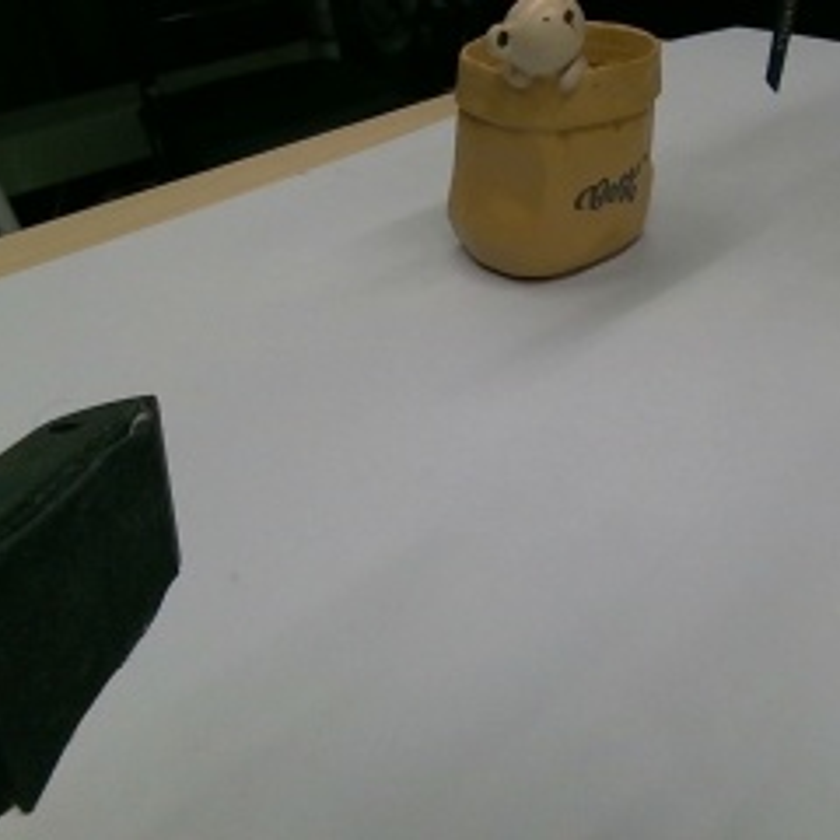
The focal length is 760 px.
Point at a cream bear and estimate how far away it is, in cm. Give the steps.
Position in the image: (537, 36)
Opposite edges: (491, 47), (582, 47)
Span in pixels = 582 - 491 = 91 px
Real span ≈ 3.0 cm
Distance from the camera = focal length · real span / span in pixels = 760 · 3.0 / 91 = 25.1 cm
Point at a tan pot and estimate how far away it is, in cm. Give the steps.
Position in the image: (554, 169)
Opposite edges: (456, 143), (648, 156)
Span in pixels = √((648 - 456)² + (156 - 143)²) = 192 px
Real span ≈ 7.4 cm
Distance from the camera = focal length · real span / span in pixels = 760 · 7.4 / 192 = 29.3 cm
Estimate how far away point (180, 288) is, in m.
0.314
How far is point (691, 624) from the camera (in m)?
0.177
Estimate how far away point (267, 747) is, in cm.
15.8
